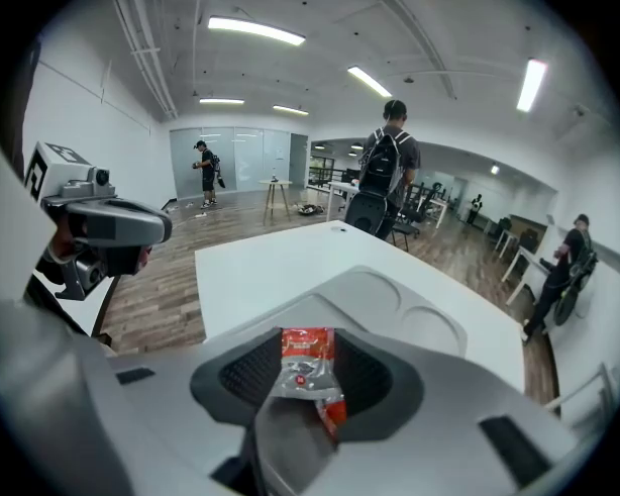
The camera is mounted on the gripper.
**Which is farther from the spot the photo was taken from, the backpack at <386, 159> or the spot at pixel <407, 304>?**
The backpack at <386, 159>.

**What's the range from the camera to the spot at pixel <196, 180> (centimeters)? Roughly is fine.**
400 centimetres.

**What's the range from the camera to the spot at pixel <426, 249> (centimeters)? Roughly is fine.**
229 centimetres.

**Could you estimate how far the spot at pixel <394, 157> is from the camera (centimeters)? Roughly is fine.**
97 centimetres.

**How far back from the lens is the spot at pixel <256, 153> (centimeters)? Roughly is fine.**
473 centimetres.

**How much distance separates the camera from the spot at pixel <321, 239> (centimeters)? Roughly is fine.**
51 centimetres.

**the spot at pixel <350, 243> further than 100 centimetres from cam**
No.

